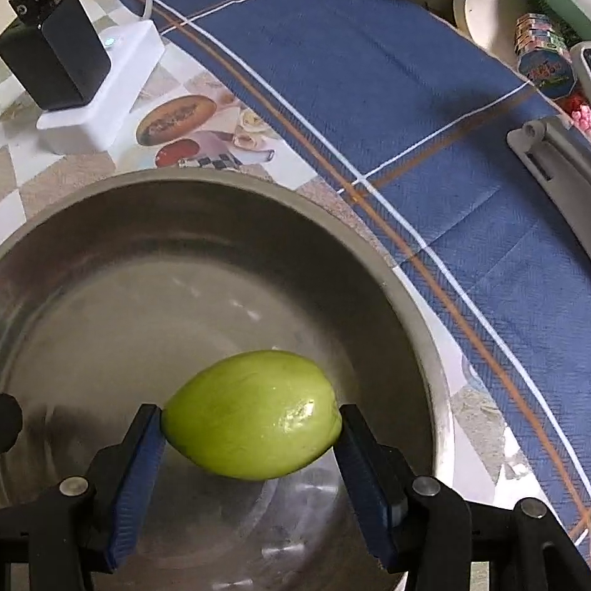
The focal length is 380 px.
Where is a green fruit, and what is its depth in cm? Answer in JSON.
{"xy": [259, 414], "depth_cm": 9.4}
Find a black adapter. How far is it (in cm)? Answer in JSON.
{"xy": [50, 47], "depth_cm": 14.1}
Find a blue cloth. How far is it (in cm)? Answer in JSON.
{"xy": [363, 80], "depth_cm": 20.1}
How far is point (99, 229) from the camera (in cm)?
17.1
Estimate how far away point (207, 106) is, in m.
0.209
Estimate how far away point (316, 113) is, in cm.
19.6
